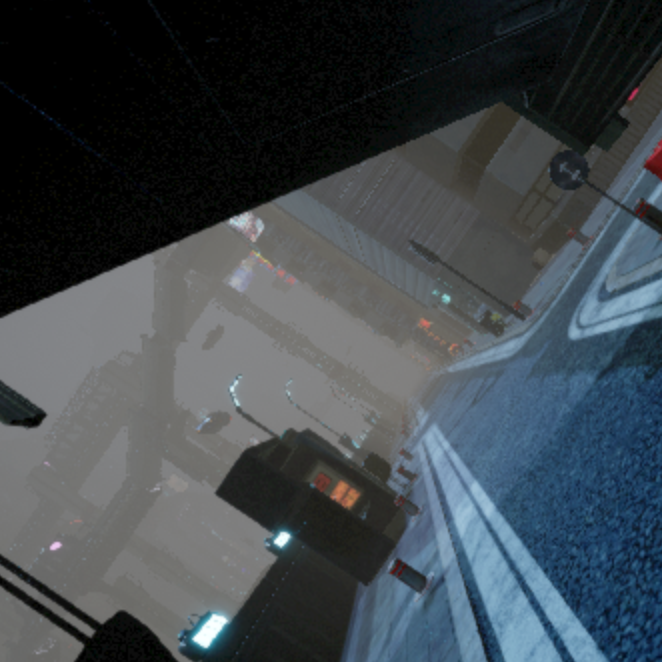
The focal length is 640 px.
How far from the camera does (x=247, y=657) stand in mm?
9645

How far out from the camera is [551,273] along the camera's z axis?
19219 millimetres

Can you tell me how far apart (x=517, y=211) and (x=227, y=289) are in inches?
2393

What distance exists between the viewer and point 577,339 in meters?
9.72

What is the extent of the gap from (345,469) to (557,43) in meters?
14.0

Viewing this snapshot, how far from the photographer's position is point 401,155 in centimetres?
2431

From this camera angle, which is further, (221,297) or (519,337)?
(221,297)

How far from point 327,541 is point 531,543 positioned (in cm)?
865

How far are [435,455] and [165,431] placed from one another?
48.9m

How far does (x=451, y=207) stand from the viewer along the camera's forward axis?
78.5 feet

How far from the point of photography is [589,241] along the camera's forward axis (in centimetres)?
1549

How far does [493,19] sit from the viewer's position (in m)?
3.94

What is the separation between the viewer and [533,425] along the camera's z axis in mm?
8804

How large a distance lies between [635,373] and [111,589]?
71243mm

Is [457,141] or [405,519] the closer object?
[405,519]

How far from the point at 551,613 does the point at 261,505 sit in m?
9.55

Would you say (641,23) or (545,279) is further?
(545,279)

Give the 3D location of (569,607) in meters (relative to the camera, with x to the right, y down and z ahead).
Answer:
(1.68, 1.95, 4.24)

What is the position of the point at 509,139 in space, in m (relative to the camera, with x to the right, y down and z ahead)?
(5.64, -5.97, 19.87)

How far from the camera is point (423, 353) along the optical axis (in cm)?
7746

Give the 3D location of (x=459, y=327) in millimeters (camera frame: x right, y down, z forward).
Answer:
(9290, -210, 44988)

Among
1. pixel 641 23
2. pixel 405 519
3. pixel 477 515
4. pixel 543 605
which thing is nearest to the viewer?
pixel 641 23

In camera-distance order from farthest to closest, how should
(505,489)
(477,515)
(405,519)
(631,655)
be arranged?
(405,519)
(477,515)
(505,489)
(631,655)
